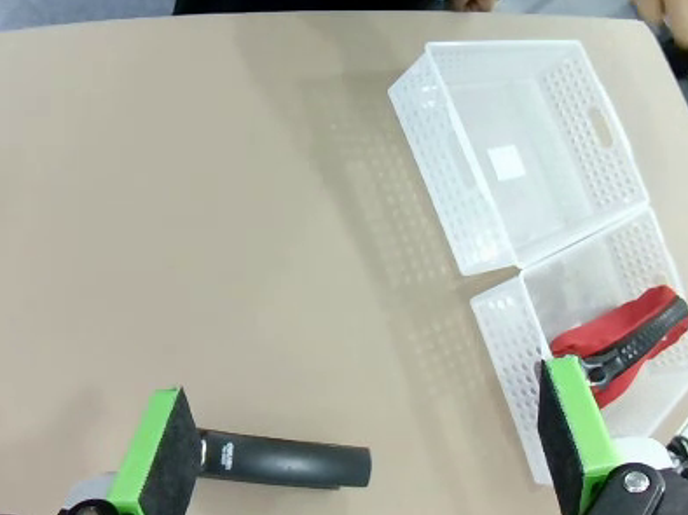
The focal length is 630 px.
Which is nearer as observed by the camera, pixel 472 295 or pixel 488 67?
pixel 472 295

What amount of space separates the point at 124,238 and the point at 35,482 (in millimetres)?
174

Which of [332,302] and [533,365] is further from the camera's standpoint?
[533,365]

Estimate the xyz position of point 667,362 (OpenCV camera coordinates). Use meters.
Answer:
(0.399, 0.134, 0.705)

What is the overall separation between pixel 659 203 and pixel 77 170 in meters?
0.80

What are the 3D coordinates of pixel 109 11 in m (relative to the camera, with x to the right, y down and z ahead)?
(-0.581, -0.609, 1.417)

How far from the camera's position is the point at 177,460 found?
13.1 centimetres

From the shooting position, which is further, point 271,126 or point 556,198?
point 556,198

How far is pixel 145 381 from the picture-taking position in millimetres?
398

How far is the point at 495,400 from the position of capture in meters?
0.57

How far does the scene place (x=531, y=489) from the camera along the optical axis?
1.861 ft

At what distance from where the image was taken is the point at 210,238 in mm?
451

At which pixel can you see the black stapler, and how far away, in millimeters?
(280, 461), 386 millimeters

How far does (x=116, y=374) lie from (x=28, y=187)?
0.14 m

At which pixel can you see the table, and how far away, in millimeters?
(147, 234), 424 millimeters

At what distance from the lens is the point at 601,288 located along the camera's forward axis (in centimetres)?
71.3

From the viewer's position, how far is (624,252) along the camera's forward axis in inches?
28.50

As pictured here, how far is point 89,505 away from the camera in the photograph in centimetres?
9.8

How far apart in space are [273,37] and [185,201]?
0.18m
